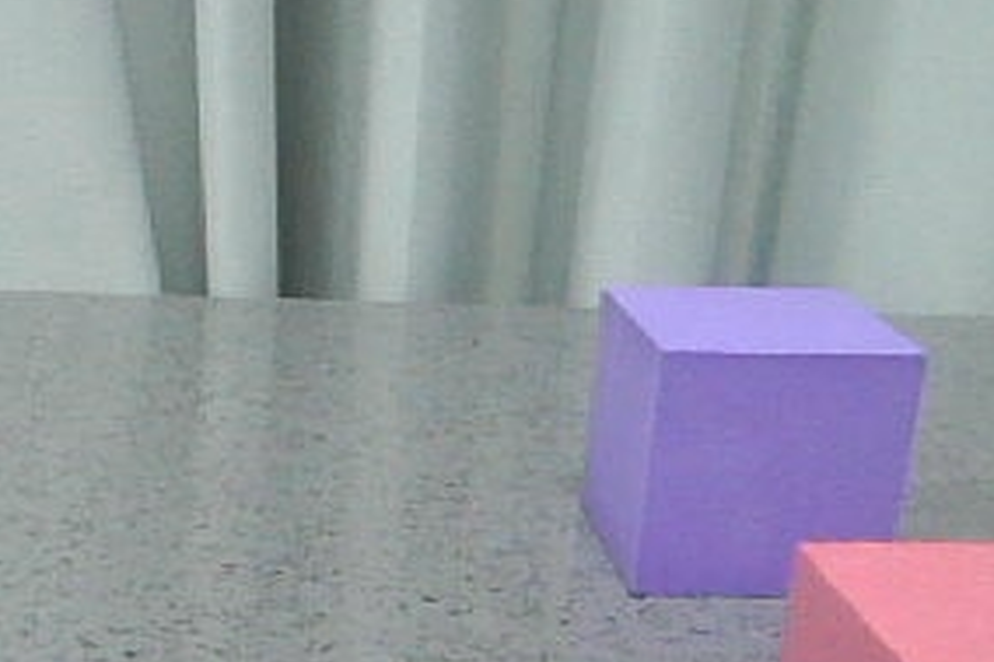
Operator: Is the purple cube at (757, 411) narrow enough for the jaws at an opening of 17cm? Answer yes or no.
Robot: yes
Operator: Horizontal centring check: should the purple cube at (757, 411) move left or right, with the camera held still?
Robot: left
